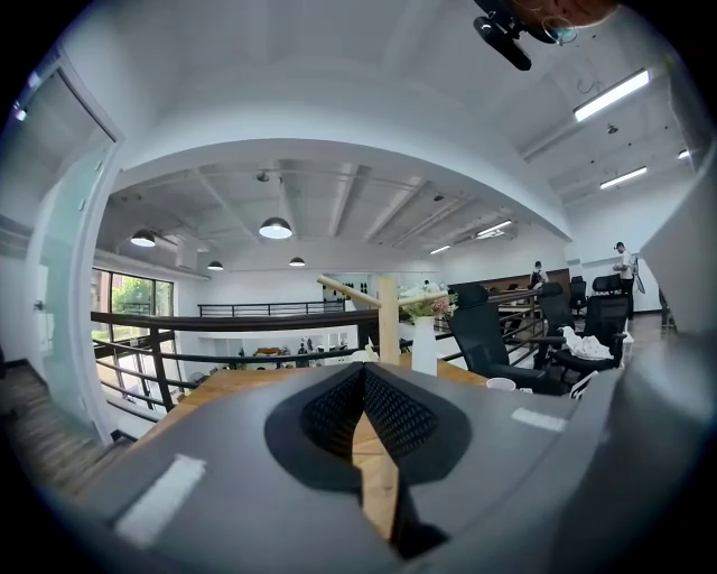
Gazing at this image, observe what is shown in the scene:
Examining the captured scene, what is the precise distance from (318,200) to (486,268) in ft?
19.784

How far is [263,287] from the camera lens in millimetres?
5924

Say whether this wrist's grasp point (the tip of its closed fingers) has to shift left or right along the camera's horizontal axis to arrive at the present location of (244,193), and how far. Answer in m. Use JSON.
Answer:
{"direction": "left", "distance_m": 2.632}

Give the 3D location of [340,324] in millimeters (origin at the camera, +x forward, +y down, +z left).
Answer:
(922, 237, 111)

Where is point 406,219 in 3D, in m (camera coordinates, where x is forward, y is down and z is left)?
(5.022, -1.991, -1.456)

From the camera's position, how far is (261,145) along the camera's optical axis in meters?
0.863

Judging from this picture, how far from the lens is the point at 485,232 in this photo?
439.1 cm

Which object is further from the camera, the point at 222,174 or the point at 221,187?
the point at 221,187

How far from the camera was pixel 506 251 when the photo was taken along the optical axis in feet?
15.045

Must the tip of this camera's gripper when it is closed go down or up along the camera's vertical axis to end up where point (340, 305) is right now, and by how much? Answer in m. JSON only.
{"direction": "down", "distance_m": 0.913}

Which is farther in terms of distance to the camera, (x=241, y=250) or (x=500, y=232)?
(x=241, y=250)

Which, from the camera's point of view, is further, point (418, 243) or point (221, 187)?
point (418, 243)

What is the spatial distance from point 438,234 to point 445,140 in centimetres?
516.5

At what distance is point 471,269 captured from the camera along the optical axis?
229.61 inches

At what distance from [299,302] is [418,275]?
5.152 meters

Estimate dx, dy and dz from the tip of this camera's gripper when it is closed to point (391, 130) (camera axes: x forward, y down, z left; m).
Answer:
(0.974, -1.289, -0.250)

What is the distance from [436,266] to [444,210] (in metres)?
3.724

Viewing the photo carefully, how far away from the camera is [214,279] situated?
533.2cm

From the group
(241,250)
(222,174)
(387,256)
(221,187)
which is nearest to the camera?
(222,174)

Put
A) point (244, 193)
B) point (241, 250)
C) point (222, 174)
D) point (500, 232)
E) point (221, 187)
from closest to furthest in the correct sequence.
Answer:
1. point (222, 174)
2. point (221, 187)
3. point (244, 193)
4. point (500, 232)
5. point (241, 250)

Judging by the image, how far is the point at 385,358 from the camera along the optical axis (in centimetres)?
16.3

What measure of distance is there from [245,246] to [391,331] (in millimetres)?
7229

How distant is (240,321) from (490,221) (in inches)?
254.48

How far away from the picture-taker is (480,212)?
4.143 meters

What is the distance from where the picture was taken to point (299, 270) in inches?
250.94

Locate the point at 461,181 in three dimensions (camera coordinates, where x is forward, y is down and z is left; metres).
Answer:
(1.321, -0.965, -0.962)

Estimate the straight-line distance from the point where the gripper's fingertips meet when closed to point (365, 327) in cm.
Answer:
87.4
